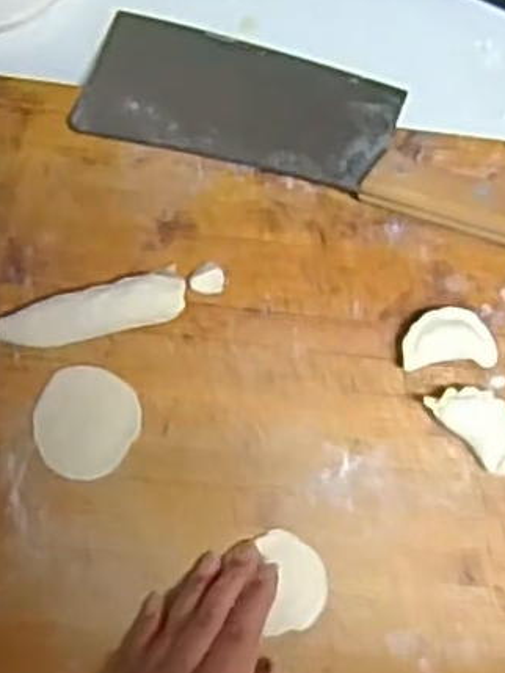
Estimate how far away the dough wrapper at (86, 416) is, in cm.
49.9
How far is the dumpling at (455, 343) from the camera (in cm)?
51.4
